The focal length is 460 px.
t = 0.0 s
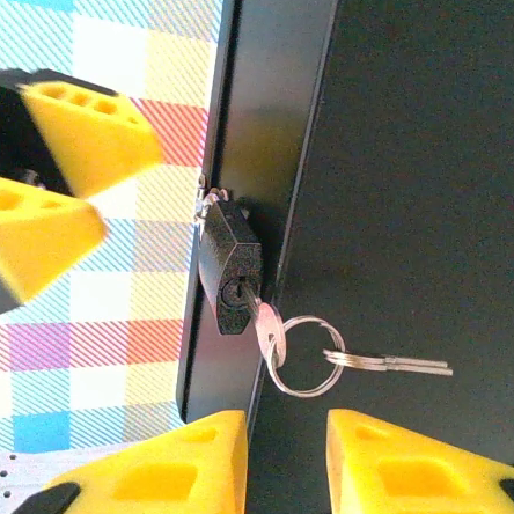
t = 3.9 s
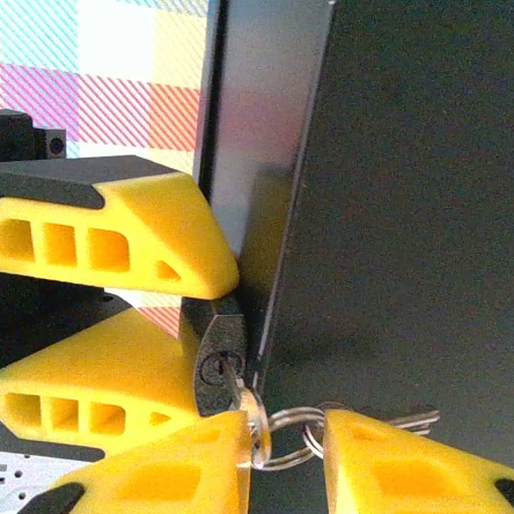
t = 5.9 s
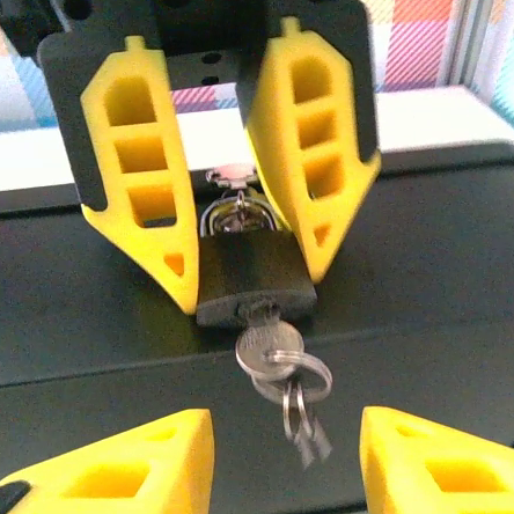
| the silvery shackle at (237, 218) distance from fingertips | 7.4 centimetres |
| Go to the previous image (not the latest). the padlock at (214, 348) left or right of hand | Left |
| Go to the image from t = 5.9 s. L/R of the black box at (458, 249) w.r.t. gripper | Right |
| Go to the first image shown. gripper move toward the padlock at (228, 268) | Left 1.5 centimetres, up 1.5 centimetres, forward 4.5 centimetres |
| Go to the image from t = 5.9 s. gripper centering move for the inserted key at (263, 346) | Left 0.5 centimetres, up 0.5 centimetres |
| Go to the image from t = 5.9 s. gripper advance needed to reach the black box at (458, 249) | 6.2 centimetres |
